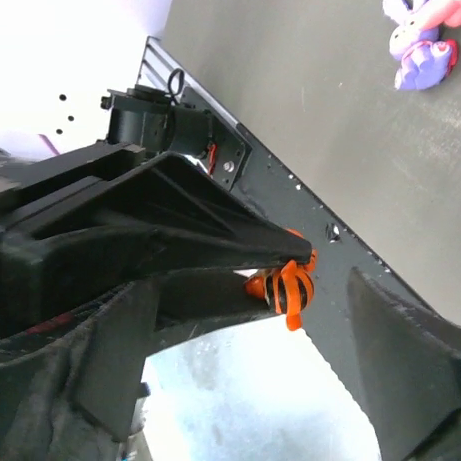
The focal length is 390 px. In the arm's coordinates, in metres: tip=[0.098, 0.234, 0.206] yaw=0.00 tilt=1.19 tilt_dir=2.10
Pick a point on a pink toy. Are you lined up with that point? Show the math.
Pink toy: pixel (457, 1)
Spot straight below the gripper: (253, 277)
Gap right in the picture ≈ 0.009 m
Gap up in the picture ≈ 0.170 m
Picture right, in the arm's axes = (cos(yaw), sin(yaw)) = (cos(0.00), sin(0.00)) = (1.000, 0.000)
Picture up, in the arm's axes = (-sin(yaw), cos(yaw)) = (0.000, 1.000)
Move = gap right · picture right + gap up · picture up = 0.009 · (1.000, 0.000) + 0.170 · (0.000, 1.000) = (0.009, 0.170) m
Target = tip + move = (0.098, 0.234) + (0.009, 0.170) = (0.107, 0.404) m
Length of the move = √(0.009² + 0.170²) = 0.170 m
Lined up (within 0.02 m)? 0.170 ≥ 0.02, so no
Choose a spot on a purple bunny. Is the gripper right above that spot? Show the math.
Purple bunny: pixel (428, 58)
Spot straight below the gripper: (253, 277)
Gap right in the picture ≈ -0.013 m (measured parallel to the ground, though from here the point appears right of the landing spot)
Gap up in the picture ≈ 0.142 m
Picture right, in the arm's axes = (cos(yaw), sin(yaw)) = (cos(0.00), sin(0.00)) = (1.000, 0.000)
Picture up, in the arm's axes = (-sin(yaw), cos(yaw)) = (0.000, 1.000)
Move = gap right · picture right + gap up · picture up = -0.013 · (1.000, 0.000) + 0.142 · (0.000, 1.000) = (-0.013, 0.142) m
Target = tip + move = (0.098, 0.234) + (-0.013, 0.142) = (0.085, 0.376) m
Length of the move = √((-0.013)² + 0.142²) = 0.143 m
Lined up (within 0.02 m)? 0.143 ≥ 0.02, so no
